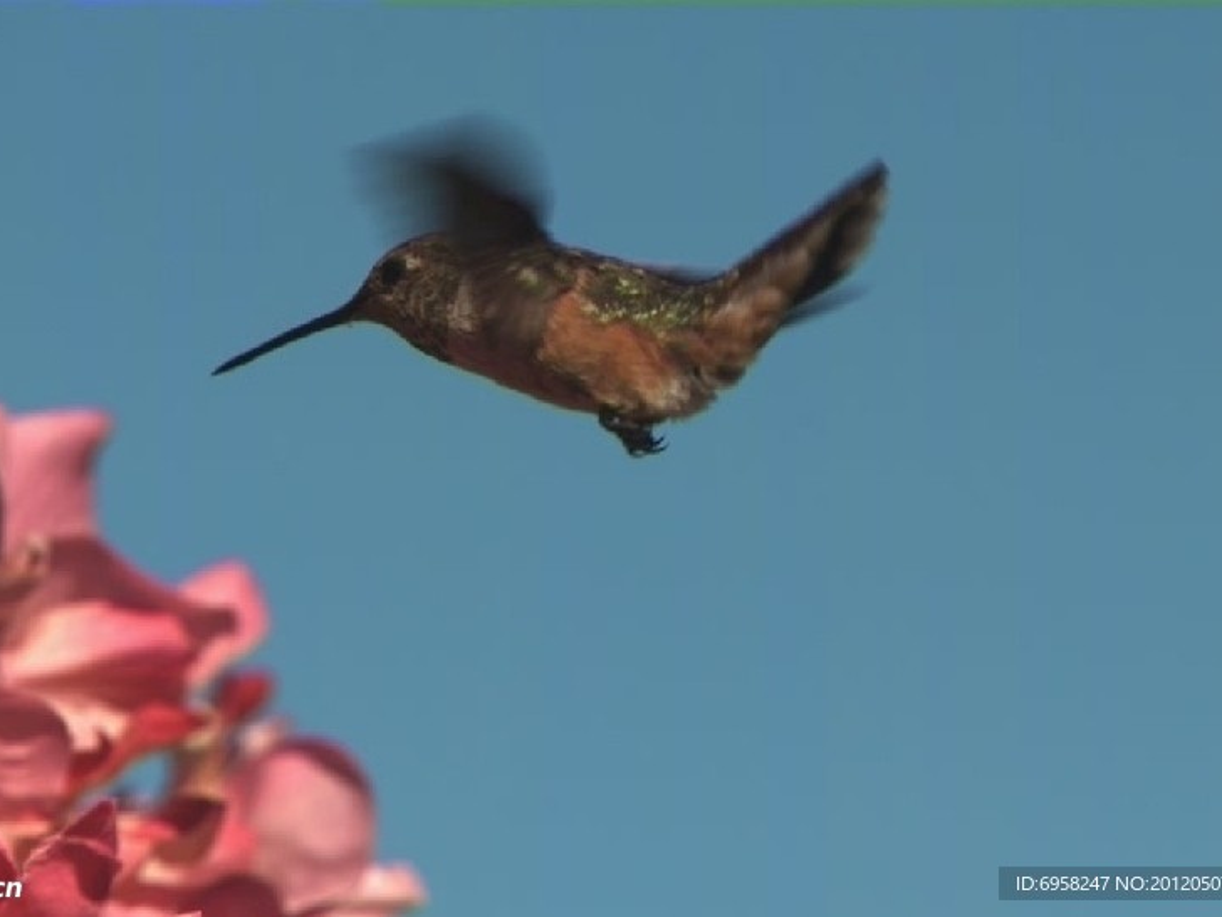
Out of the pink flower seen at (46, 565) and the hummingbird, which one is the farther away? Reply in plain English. The hummingbird, it's more distant.
